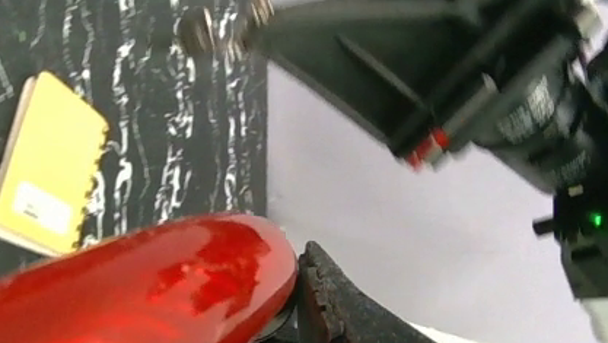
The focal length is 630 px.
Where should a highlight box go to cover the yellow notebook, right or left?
Left

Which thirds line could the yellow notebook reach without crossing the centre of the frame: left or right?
Left

